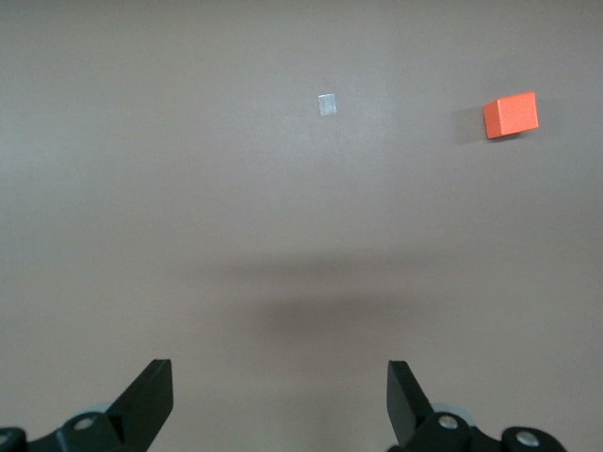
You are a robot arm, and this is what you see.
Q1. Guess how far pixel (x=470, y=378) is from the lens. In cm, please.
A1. 59 cm.

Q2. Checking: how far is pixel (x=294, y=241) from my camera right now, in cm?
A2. 58 cm.

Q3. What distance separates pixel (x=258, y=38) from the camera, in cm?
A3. 54 cm.

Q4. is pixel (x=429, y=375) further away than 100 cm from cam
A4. No.

